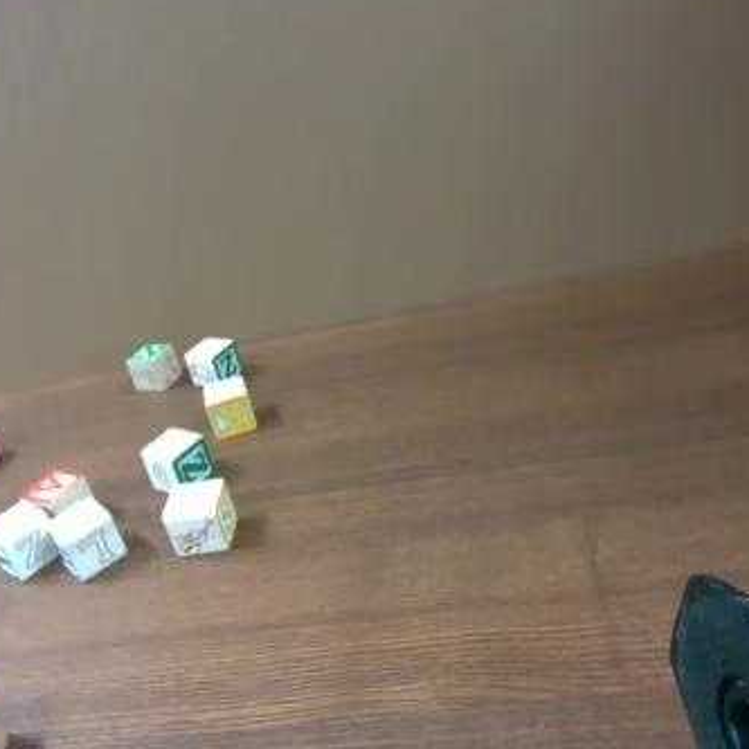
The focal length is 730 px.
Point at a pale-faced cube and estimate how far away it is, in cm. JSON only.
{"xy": [16, 534], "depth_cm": 40.7}
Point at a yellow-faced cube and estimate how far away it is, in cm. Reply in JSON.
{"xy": [226, 392], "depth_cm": 51.2}
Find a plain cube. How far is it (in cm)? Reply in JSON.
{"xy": [201, 520], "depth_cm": 38.8}
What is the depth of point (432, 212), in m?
0.592
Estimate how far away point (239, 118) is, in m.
0.564
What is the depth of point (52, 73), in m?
0.556
